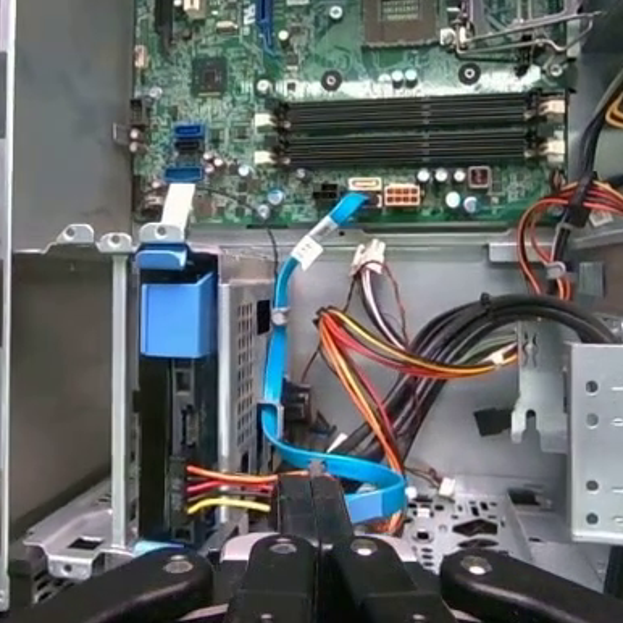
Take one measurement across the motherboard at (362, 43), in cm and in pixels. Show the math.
Actual size ~ 24.0 cm
Opposite edges: (136, 43), (564, 43)
Size in the image = 564 - 136 = 428 px
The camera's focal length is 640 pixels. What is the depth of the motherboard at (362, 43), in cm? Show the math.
Distance from the camera = focal length * actual size / size in the image = 640 * 24.0 / 428 = 35.9 cm
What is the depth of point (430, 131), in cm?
34.4
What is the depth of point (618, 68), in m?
0.336
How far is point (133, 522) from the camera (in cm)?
23.6
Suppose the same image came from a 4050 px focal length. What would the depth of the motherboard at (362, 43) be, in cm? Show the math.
Distance from the camera = focal length * actual size / size in the image = 4050 * 24.0 / 428 = 227.1 cm
